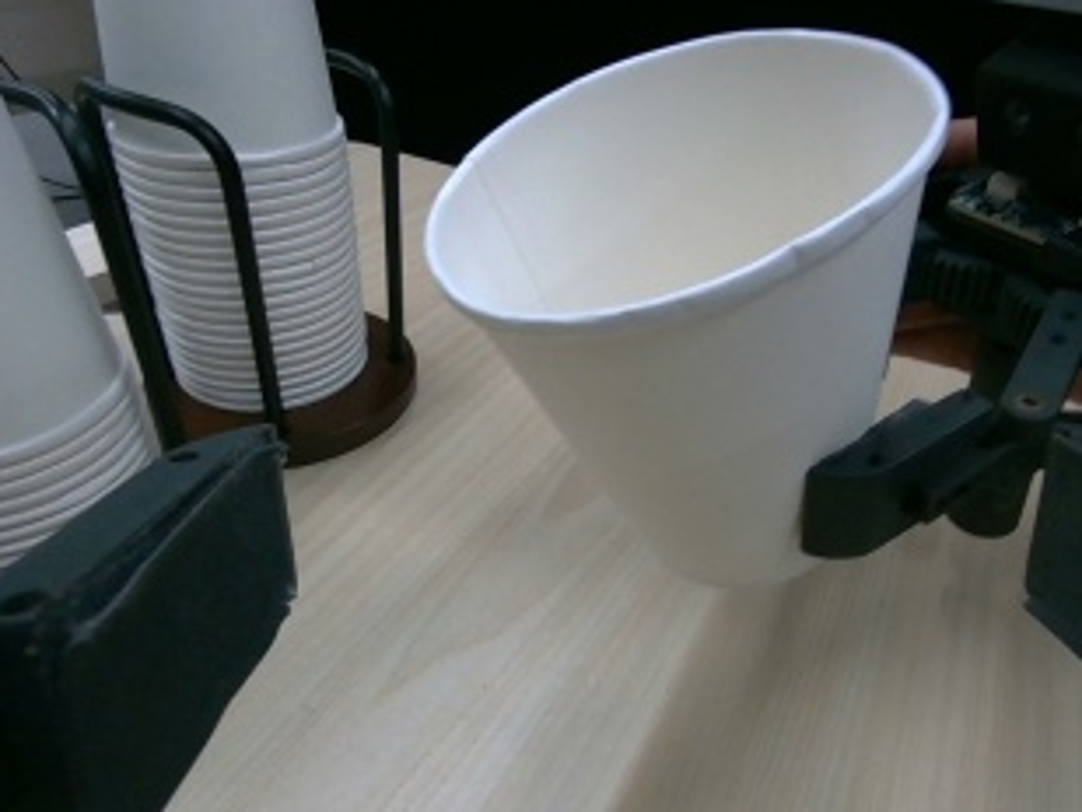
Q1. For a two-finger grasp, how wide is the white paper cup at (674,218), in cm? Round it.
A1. ~8 cm

